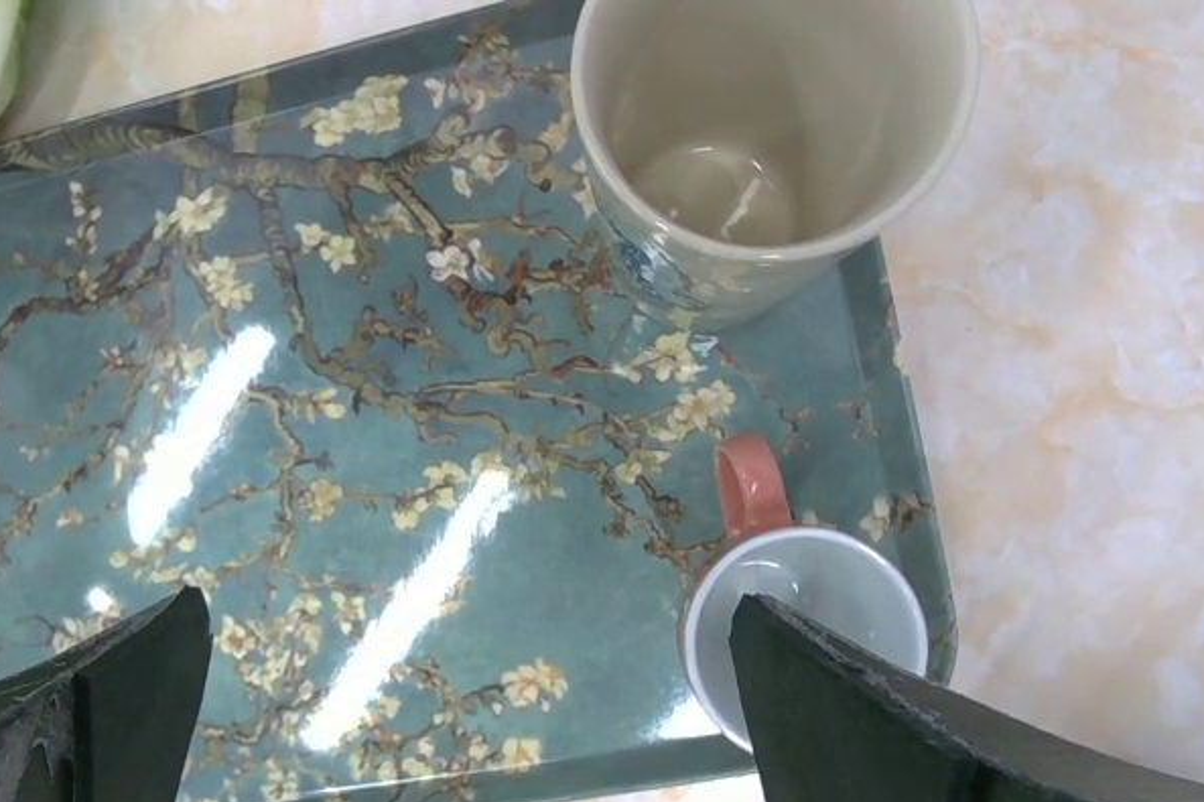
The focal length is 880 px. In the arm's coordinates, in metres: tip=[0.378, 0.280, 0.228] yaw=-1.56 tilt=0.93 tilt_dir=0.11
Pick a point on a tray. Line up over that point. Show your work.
Tray: pixel (242, 407)
Going straight down, the gripper lands at: (548, 574)
Gap right in the picture: about -0.127 m
Gap up in the picture: about 0.068 m
Picture right, in the arm's axes = (cos(yaw), sin(yaw)) = (cos(-1.56), sin(-1.56)) = (0.011, -1.000)
Picture up, in the arm's axes = (-sin(yaw), cos(yaw)) = (1.000, 0.011)
Move = gap right * picture right + gap up * picture up = -0.127 * (0.011, -1.000) + 0.068 * (1.000, 0.011) = (0.067, 0.128) m
Target = tip + move = (0.378, 0.280) + (0.067, 0.128) = (0.445, 0.408) m
Distance to move = sqrt(0.067^2 + 0.128^2) = 0.144 m
Lined up already (within 0.02 m)? 0.144 >= 0.02, so no
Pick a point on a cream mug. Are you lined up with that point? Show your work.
Cream mug: pixel (770, 122)
Going straight down, the gripper lands at: (548, 574)
Gap right in the picture: about 0.081 m
Gap up in the picture: about 0.160 m
Picture right, in the arm's axes = (cos(yaw), sin(yaw)) = (cos(-1.56), sin(-1.56)) = (0.011, -1.000)
Picture up, in the arm's axes = (-sin(yaw), cos(yaw)) = (1.000, 0.011)
Move = gap right * picture right + gap up * picture up = 0.081 * (0.011, -1.000) + 0.160 * (1.000, 0.011) = (0.161, -0.079) m
Target = tip + move = (0.378, 0.280) + (0.161, -0.079) = (0.539, 0.201) m
Distance to move = sqrt(0.161^2 + (-0.079)^2) = 0.179 m
Lined up (within 0.02 m)? 0.179 >= 0.02, so no
